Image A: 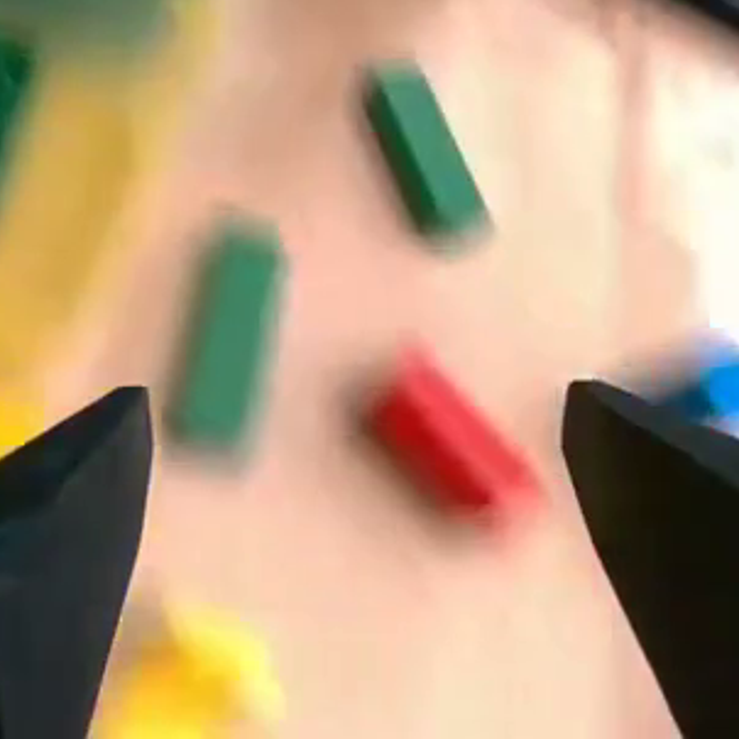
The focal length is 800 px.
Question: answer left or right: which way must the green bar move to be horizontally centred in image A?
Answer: right

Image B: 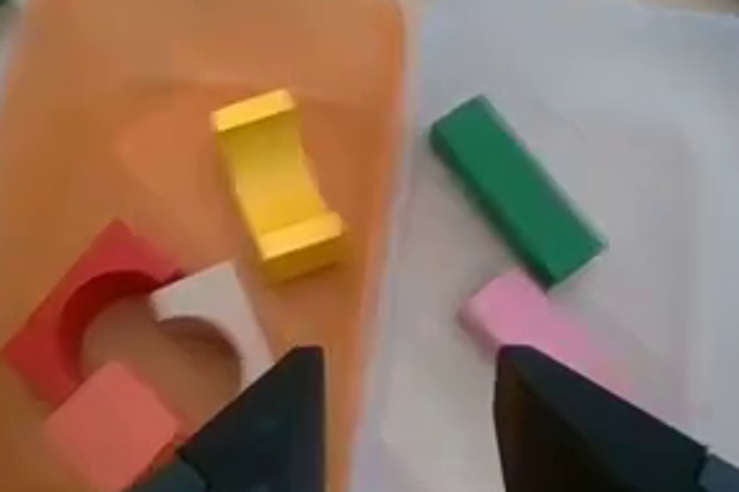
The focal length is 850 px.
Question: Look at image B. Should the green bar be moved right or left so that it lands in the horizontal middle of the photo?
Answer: left

